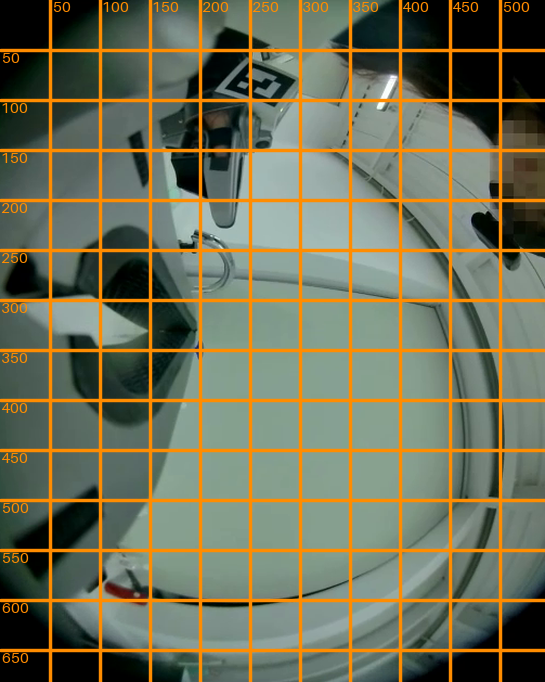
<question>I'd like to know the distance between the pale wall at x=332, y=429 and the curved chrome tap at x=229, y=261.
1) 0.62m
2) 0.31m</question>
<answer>1</answer>
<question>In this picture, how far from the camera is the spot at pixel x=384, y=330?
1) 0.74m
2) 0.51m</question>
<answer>1</answer>
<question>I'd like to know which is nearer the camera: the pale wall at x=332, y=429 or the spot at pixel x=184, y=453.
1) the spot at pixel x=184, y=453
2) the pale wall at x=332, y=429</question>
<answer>1</answer>
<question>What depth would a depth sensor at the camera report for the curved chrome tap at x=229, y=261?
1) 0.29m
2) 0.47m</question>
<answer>1</answer>
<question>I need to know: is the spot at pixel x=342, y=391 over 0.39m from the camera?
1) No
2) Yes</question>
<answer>2</answer>
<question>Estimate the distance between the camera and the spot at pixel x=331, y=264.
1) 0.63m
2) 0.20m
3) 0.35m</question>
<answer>1</answer>
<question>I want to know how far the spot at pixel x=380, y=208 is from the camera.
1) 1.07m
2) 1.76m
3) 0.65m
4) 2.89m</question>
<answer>1</answer>
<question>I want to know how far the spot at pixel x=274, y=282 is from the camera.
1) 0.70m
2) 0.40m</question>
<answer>1</answer>
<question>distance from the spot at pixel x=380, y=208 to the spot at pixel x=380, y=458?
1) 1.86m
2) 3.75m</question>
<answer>1</answer>
